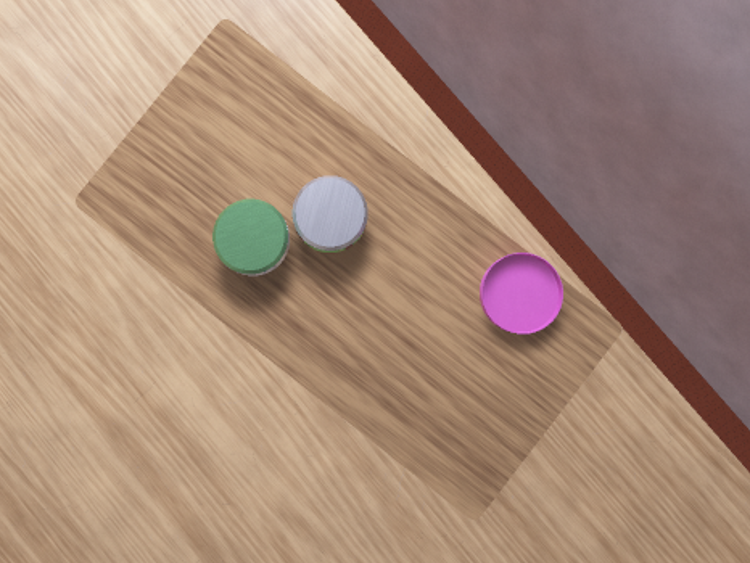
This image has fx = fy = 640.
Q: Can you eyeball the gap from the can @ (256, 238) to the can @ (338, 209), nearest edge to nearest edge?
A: about 0.3 inches
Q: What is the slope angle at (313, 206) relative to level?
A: about 0 degrees
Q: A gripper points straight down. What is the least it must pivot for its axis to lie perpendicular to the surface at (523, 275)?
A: about 0 degrees
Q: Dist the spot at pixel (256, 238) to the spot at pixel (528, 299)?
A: about 12.6 inches
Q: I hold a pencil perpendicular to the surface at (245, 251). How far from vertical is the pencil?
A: about 0 degrees
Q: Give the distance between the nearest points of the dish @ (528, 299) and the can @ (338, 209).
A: about 5.8 inches
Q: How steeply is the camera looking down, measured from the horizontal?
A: about 85 degrees
